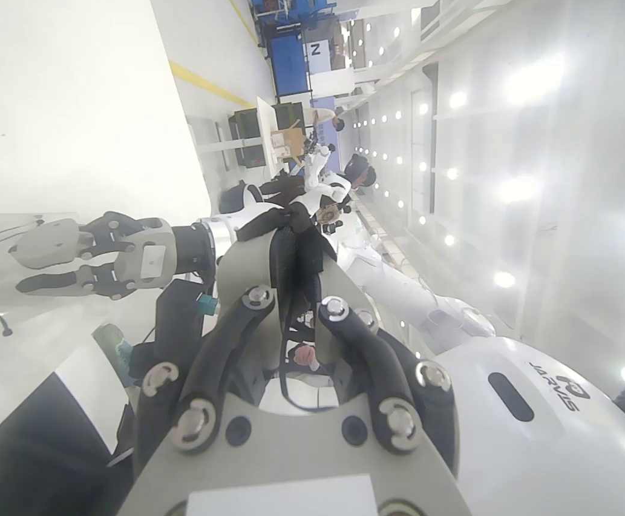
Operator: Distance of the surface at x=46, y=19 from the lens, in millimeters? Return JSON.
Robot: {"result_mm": 297}
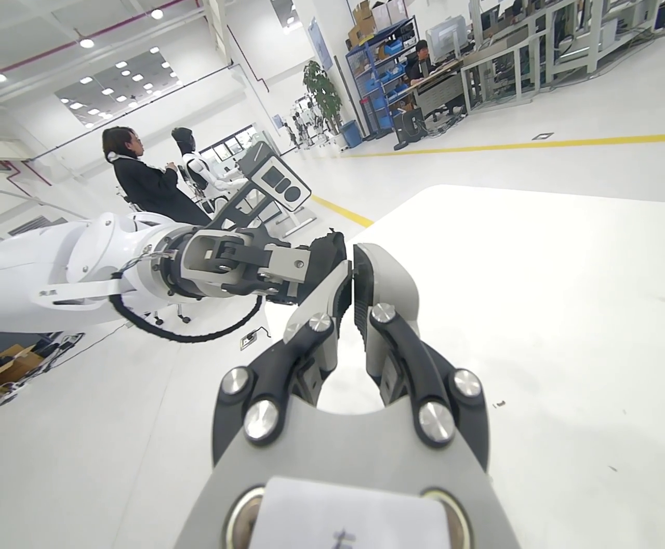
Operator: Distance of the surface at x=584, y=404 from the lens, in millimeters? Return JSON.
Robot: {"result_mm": 209}
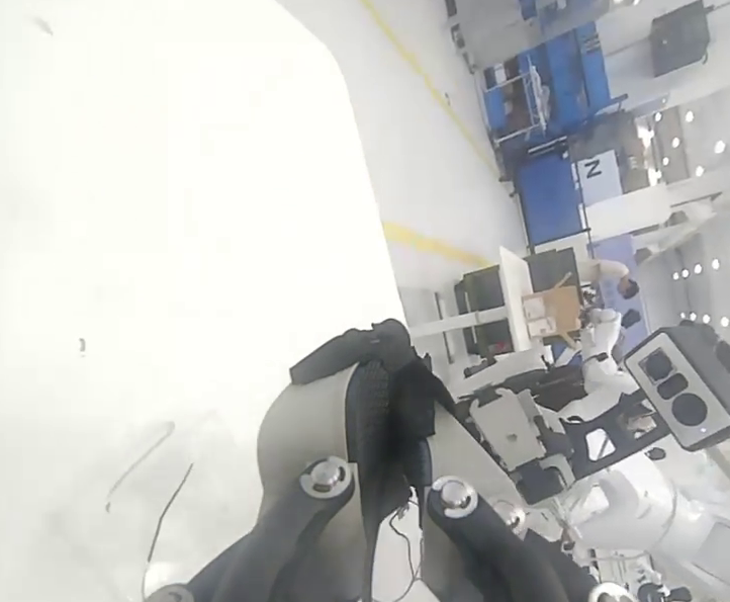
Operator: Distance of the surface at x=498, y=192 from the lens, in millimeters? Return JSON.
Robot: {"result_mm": 5776}
